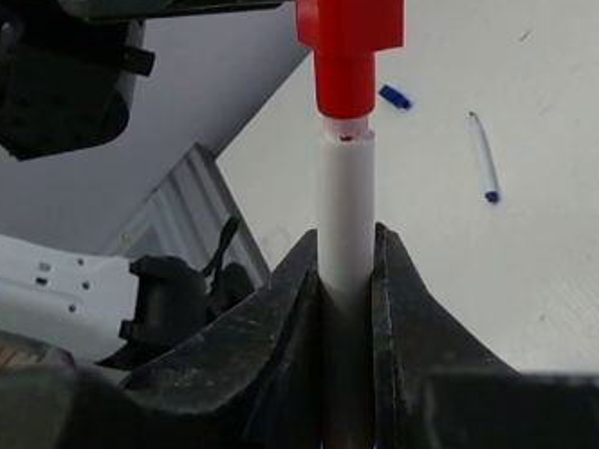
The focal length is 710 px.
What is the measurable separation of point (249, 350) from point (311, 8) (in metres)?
0.047

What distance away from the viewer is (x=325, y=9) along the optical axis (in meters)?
0.094

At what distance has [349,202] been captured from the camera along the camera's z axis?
112 mm

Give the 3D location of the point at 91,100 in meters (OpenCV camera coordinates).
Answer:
(-0.078, -0.047, 0.273)

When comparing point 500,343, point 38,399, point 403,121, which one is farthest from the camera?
point 403,121

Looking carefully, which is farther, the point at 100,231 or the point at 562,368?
the point at 100,231

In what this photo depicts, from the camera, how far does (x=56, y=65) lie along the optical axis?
258 millimetres

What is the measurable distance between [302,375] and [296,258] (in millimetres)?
46

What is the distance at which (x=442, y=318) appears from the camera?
9.5 cm

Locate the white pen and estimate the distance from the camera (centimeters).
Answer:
[349,217], 11.3 centimeters

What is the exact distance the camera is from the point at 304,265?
0.119m

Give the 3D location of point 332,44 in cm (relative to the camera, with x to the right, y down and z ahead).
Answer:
(0.5, -2.5, 9.7)

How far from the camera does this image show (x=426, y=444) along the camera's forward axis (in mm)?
33

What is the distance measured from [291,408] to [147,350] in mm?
480

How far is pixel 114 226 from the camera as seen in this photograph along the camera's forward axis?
0.876 meters

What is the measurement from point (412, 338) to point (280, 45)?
2.429ft

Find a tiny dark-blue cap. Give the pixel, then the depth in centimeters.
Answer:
[397, 98], 63.2 centimeters

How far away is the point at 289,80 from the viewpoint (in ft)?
2.533

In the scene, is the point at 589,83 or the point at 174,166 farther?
the point at 174,166
